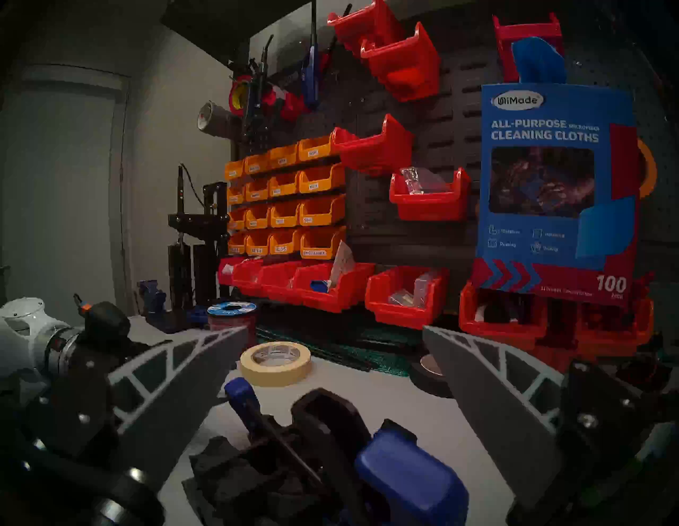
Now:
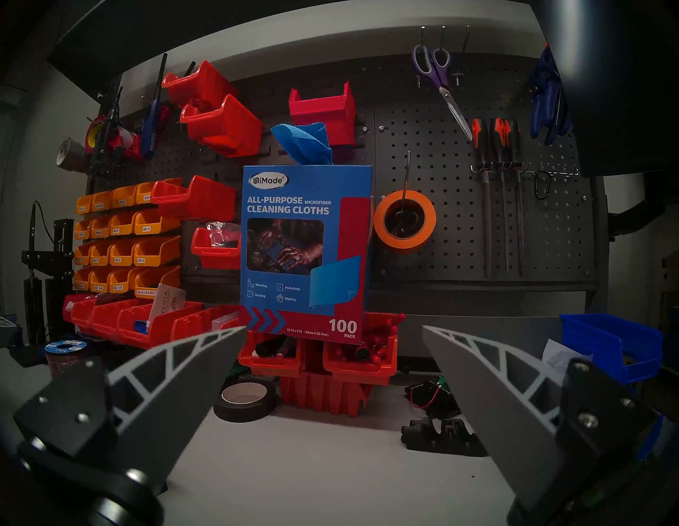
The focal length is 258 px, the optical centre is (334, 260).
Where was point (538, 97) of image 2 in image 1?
out of view
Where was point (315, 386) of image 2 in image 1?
[542, 361]
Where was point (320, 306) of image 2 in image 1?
[588, 258]
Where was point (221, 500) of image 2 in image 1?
[483, 495]
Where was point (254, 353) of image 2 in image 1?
[478, 318]
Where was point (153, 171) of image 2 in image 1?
[308, 129]
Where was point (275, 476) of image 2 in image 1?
hidden
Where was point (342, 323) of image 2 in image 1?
[611, 279]
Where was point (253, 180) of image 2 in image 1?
[497, 101]
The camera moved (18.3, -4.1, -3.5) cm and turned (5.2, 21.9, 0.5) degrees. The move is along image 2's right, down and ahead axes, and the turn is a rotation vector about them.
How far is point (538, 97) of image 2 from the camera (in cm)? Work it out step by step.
Same point in image 1: out of view, so can't triangulate
Estimated depth: about 40.3 cm
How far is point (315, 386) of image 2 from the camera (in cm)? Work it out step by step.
Same point in image 1: (542, 361)
Lens distortion: too large to triangulate
Estimated depth: about 41.9 cm
